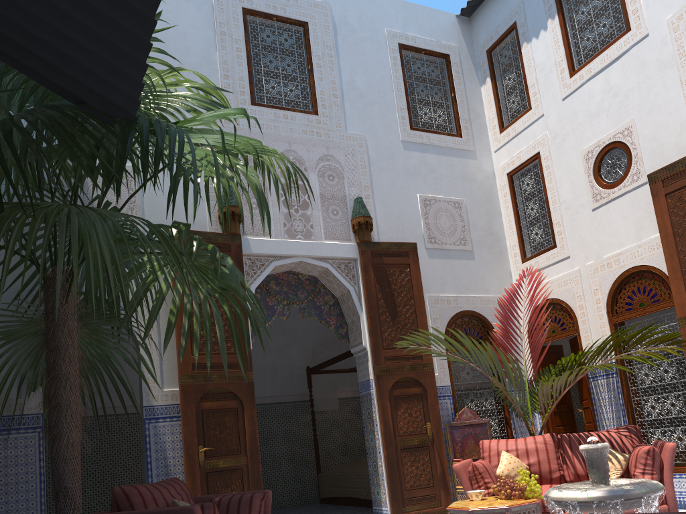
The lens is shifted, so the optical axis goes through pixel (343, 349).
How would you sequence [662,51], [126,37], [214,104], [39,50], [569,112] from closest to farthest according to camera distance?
[126,37], [39,50], [214,104], [662,51], [569,112]

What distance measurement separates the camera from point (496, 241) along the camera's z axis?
6.03 m

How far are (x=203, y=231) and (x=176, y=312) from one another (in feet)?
3.57

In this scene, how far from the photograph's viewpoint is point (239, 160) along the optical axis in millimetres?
3457

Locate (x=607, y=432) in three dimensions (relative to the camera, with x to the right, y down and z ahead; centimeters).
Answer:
(183, 57, 407)

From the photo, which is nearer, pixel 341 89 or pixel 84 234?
pixel 84 234

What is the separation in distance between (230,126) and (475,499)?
3616 mm

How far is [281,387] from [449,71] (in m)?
4.21

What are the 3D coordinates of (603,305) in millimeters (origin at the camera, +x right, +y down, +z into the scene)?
(2228, -378, 5023)

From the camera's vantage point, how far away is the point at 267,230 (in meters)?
4.95

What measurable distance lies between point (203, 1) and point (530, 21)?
3.10 metres

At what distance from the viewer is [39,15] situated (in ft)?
6.58

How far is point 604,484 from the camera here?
2.14 m

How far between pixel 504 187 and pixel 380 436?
298cm

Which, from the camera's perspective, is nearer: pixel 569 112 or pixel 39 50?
pixel 39 50

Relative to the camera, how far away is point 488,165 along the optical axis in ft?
20.3

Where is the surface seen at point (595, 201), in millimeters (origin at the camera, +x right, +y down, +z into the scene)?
(2177, -1277, 5066)

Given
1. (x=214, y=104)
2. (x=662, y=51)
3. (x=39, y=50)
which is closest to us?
(x=39, y=50)

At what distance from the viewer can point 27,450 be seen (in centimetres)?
389

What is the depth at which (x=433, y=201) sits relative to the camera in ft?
19.0

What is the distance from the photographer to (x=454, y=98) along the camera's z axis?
618 centimetres

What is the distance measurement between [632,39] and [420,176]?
6.72 feet

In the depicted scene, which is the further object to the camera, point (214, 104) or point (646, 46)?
point (646, 46)
